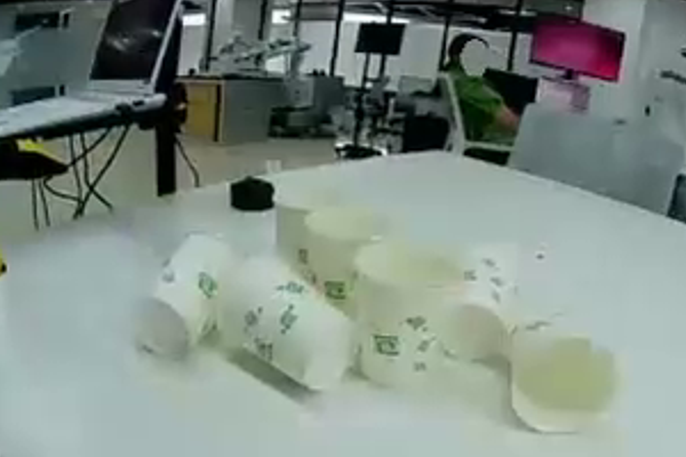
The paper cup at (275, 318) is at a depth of 30.2 cm.
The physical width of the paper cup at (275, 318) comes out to 5.7 cm.
